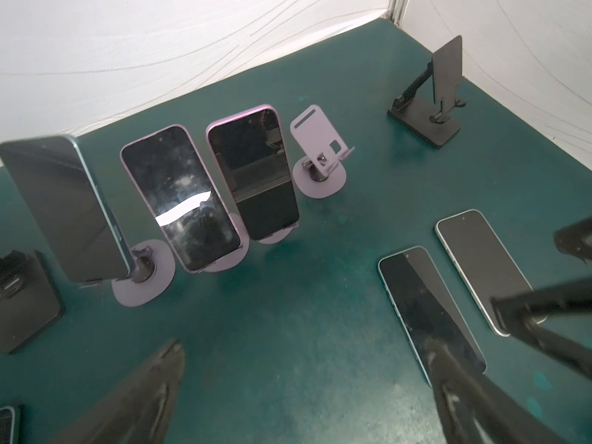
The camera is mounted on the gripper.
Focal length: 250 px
Of the two upright gridlines in a rule-of-thirds overlay, which one, right or left, is more distant from the black stand at pixel <15, 281>?
Answer:
right
Would a gripper nudging the black-screened pale-edged phone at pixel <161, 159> straight to the image's closest side edge push it left or right?
Answer:
left
